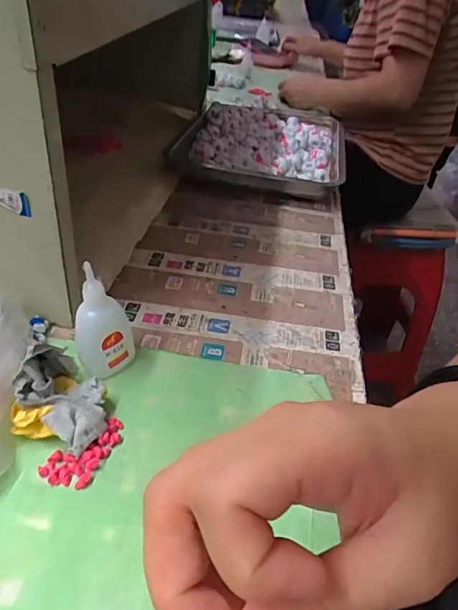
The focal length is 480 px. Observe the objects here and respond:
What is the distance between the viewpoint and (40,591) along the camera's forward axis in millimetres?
254

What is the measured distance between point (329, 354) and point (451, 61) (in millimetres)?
567

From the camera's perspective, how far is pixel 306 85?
2.546 feet

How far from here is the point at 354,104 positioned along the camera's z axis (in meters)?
0.78

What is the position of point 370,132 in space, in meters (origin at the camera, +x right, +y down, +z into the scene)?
(0.241, -0.295, 0.813)

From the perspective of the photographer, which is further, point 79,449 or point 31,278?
point 31,278

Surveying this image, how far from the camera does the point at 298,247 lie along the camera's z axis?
1.803 ft

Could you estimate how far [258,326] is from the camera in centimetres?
44.2

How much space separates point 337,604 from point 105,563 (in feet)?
0.60

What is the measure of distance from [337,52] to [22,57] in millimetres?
692

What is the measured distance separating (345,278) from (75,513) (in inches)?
13.54

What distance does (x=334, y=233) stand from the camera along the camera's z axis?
0.58m

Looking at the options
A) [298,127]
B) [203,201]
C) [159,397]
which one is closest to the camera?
[159,397]

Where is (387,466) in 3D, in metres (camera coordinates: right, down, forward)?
(0.044, 0.045, 0.133)

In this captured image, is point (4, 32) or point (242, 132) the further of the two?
point (242, 132)

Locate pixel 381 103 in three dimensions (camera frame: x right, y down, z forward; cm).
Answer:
(24.2, -32.0, 75.7)

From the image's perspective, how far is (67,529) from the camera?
282mm

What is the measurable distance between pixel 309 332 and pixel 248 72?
751mm

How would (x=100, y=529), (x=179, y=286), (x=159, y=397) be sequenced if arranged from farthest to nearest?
(x=179, y=286) → (x=159, y=397) → (x=100, y=529)

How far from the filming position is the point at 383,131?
79.9 centimetres

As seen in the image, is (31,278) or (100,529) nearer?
(100,529)

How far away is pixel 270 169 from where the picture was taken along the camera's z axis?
0.62 m

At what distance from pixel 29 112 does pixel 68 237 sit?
97mm
